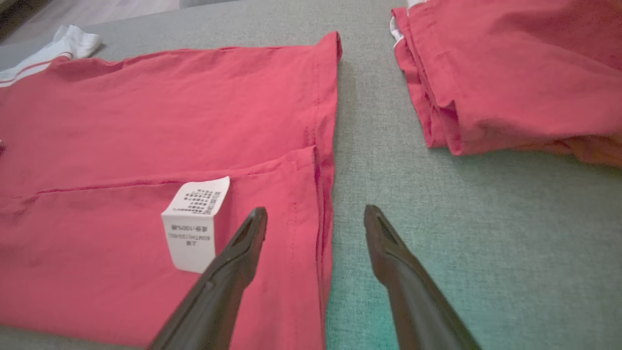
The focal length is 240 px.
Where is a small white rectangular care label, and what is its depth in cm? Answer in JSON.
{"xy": [195, 221], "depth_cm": 11.4}
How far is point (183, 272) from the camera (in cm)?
12.6
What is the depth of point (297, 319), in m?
0.11
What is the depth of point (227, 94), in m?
0.18
